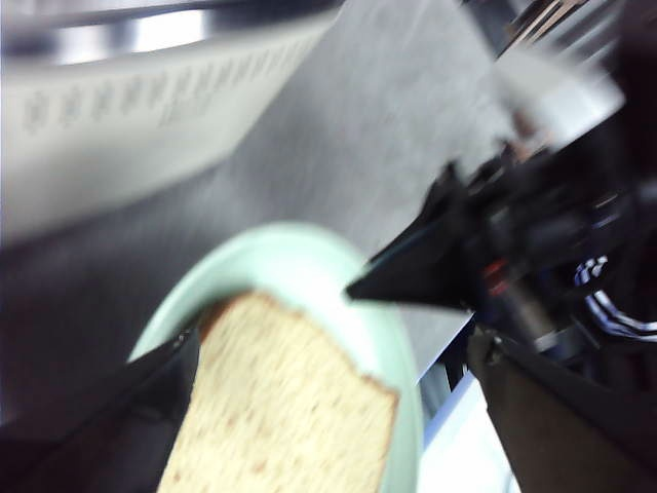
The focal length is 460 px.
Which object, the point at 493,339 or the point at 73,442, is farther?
the point at 493,339

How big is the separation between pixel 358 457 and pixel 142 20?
23.1 cm

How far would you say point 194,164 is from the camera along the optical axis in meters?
0.348

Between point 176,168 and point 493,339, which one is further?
point 176,168

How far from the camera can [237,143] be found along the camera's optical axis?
0.374m

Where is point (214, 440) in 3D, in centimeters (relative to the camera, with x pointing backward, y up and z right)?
(-21.7, -8.9, -5.6)

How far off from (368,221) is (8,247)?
31.2 centimetres

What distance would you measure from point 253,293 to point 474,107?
23.53 inches

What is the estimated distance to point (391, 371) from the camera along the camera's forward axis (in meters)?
0.321

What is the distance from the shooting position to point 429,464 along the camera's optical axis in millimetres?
415

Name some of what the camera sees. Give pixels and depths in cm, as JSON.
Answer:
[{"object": "bread", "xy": [278, 412], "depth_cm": 23.7}]

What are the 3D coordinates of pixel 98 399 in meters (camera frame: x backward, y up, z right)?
(-0.090, -0.029, -0.046)

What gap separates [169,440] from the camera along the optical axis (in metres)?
0.112

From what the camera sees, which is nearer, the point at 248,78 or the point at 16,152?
the point at 16,152

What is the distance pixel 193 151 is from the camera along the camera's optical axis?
0.317 meters

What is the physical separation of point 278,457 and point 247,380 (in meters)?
0.040

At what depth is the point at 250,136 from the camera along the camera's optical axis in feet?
1.442

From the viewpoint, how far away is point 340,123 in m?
0.526
